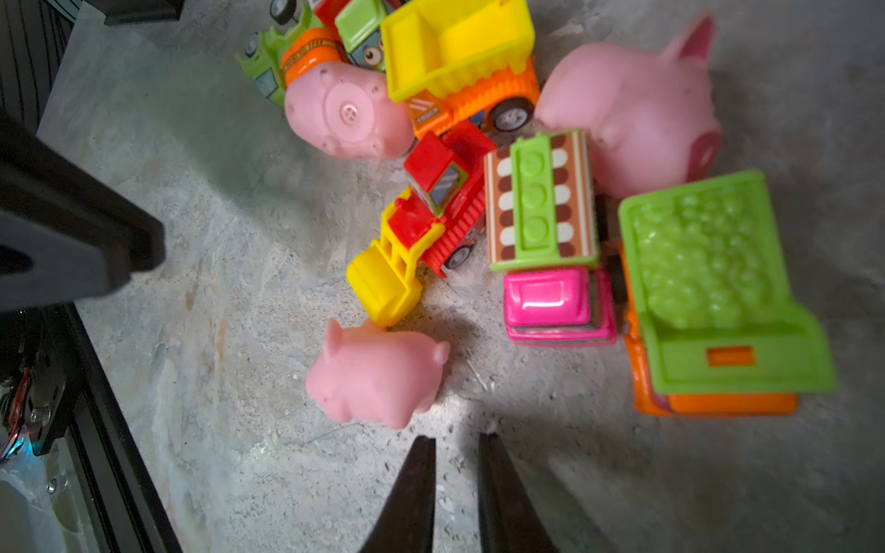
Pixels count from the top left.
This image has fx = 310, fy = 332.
which direction should the robot hand go, and how much, to face the red bulldozer located at (441,210) straight on
(Unit: cm)
left 0.3, then up 6.3
I need the distance between the fingertips and the pink truck located at (551,296). (Unit: cm) Just the number.
5.7
What is the depth gap between the gripper fingertips and the pink pig located at (376,379), along the approach direction only, in cm? Just the number.
0.7
Is the yellow-and-orange dump truck located at (459,63) less than 17 cm from the gripper's fingertips?
Yep
